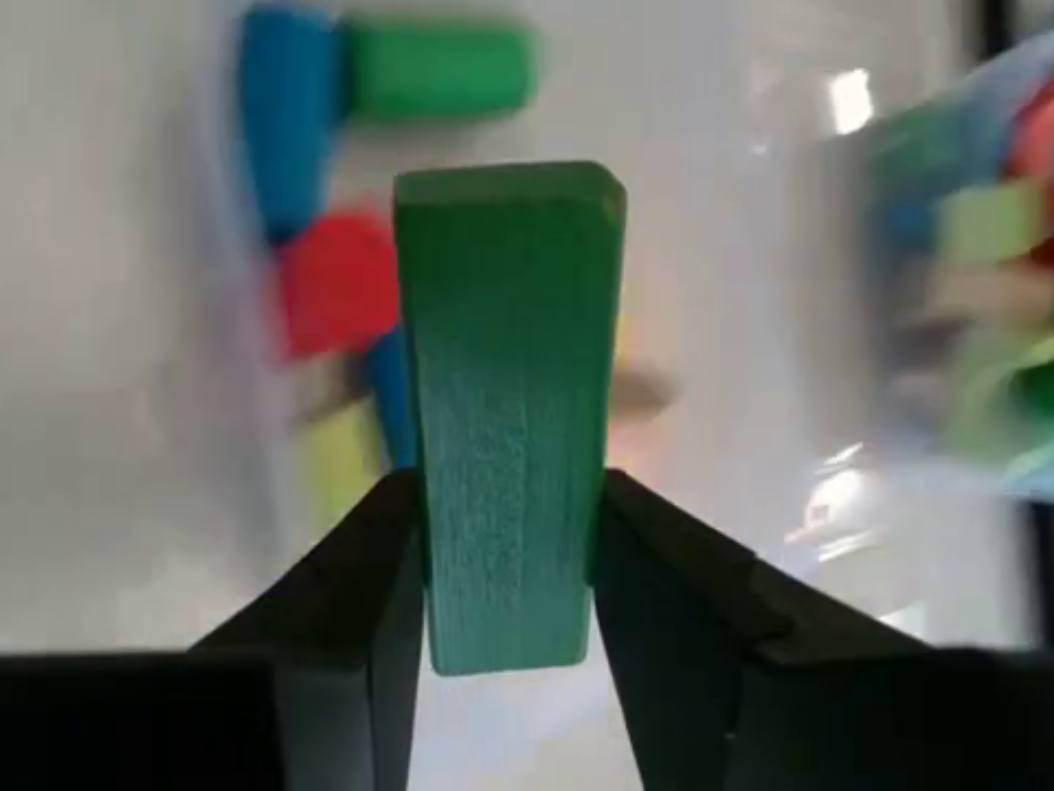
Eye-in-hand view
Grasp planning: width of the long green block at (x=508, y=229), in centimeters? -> My estimate is 2.3 centimeters.
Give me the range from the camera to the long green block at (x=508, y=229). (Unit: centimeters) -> Estimated at 7.6 centimeters.
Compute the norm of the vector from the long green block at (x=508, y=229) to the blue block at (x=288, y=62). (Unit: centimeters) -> Best guess: 13.9 centimeters.
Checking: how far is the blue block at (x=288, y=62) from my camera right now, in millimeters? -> That's 187 millimeters.
